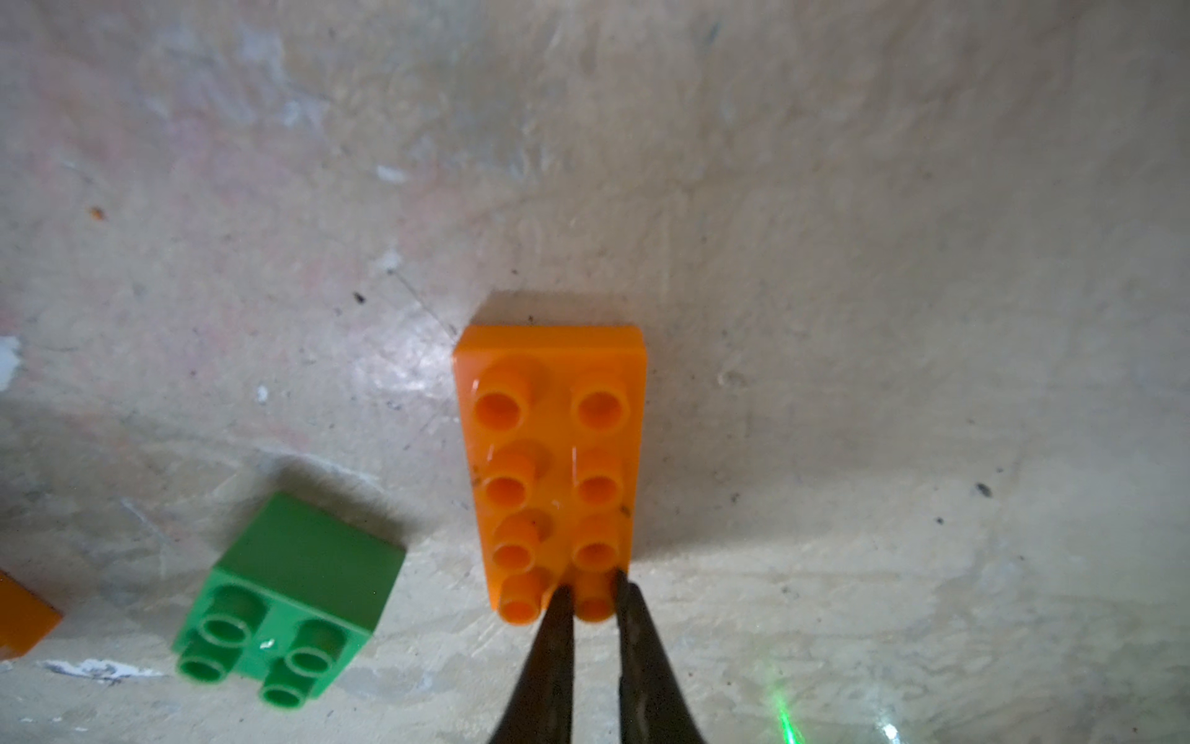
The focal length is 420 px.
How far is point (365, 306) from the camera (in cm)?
7.4
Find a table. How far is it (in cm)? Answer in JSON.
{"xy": [837, 258], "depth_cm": 7.1}
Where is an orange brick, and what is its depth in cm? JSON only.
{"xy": [554, 449], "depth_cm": 7.5}
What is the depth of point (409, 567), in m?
0.11
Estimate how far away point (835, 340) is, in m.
0.08
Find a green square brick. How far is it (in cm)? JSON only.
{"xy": [290, 599], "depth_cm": 8.2}
